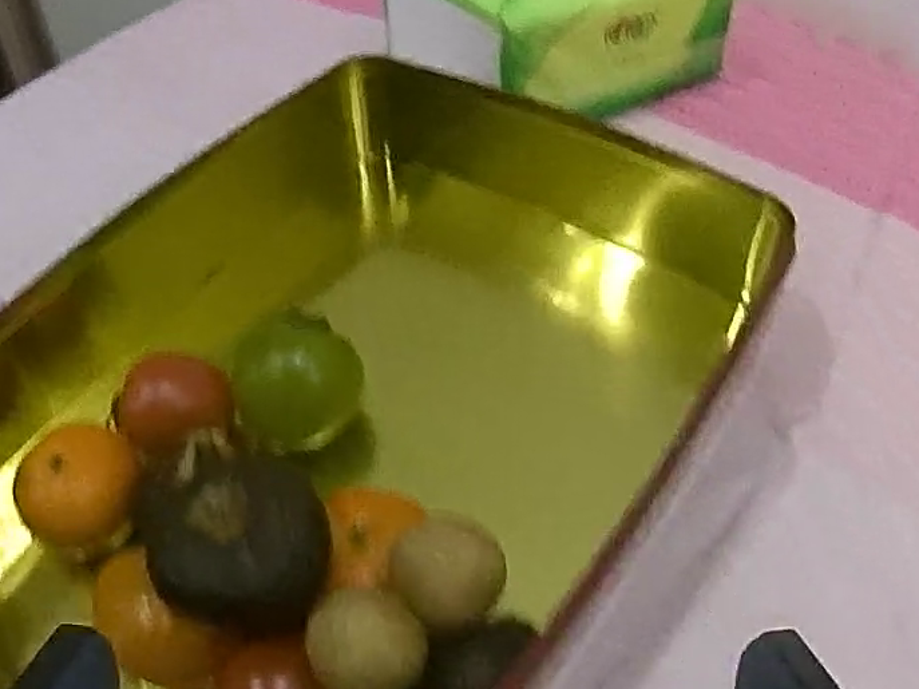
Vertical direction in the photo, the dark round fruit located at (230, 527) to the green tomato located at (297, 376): up.
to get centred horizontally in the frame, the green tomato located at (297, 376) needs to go right.
